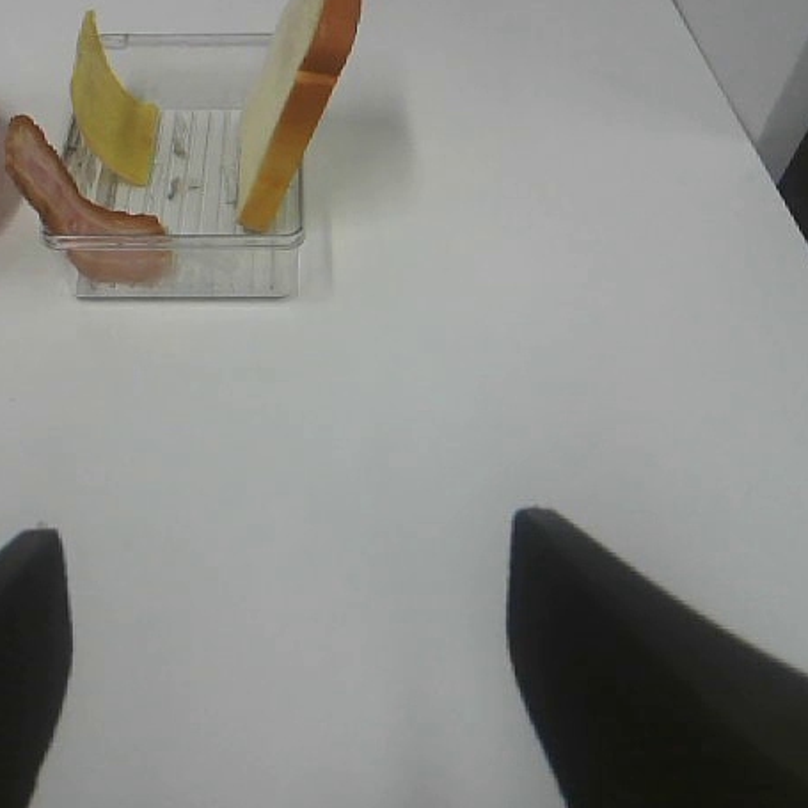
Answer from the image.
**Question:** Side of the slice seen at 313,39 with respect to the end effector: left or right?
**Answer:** Right.

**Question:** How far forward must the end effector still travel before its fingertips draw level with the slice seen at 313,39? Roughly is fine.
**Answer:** 0.32 m.

